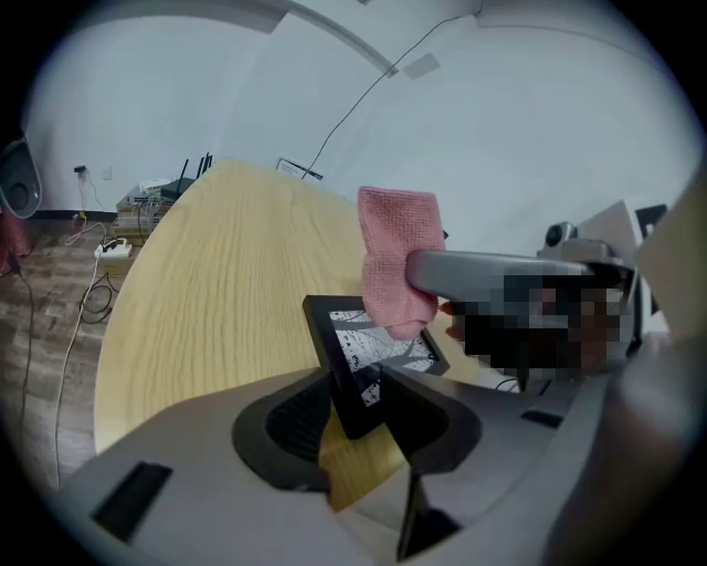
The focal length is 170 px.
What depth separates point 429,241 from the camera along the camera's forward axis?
0.328ft

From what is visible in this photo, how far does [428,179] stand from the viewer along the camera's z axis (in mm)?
526

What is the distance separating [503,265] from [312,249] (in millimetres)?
206

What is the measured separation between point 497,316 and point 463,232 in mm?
487

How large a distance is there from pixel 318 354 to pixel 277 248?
13.2 cm

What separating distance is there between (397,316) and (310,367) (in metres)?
0.073

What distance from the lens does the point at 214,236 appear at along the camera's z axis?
5.59 inches

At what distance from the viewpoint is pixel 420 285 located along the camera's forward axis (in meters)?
0.095

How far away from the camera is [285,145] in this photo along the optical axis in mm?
724

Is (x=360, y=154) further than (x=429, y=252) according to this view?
Yes

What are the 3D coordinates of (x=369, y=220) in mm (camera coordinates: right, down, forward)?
(9, -40, 103)

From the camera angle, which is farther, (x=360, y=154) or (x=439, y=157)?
(x=360, y=154)

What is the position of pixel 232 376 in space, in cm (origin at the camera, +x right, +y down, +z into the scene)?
(-7.6, 5.8, 8.2)

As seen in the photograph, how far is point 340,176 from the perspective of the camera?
36.90 inches

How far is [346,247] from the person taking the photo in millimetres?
278

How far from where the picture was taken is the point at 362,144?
800 millimetres

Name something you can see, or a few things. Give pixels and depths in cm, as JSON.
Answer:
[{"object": "cloth", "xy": [397, 260], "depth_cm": 10.3}]

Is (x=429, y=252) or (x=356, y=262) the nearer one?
(x=429, y=252)
